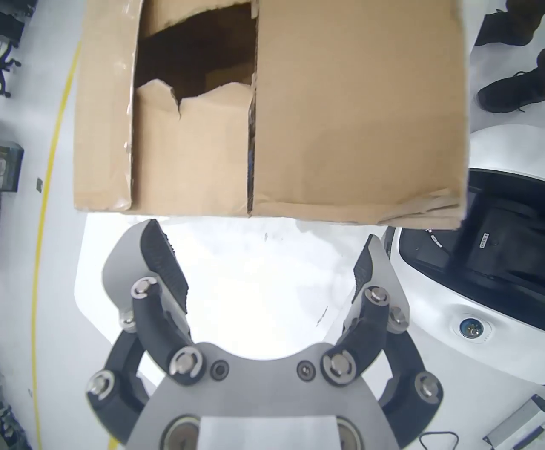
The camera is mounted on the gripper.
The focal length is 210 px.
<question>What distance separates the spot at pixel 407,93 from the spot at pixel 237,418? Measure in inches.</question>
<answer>~6.8 in</answer>
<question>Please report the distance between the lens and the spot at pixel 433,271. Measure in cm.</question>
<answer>~54.3 cm</answer>
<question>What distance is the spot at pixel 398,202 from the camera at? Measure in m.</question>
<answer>~0.120 m</answer>
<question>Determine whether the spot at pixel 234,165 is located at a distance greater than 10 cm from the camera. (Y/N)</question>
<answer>Y</answer>
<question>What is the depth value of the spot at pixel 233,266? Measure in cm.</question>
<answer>~35.2 cm</answer>
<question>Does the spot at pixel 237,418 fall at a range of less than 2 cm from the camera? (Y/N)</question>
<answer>N</answer>
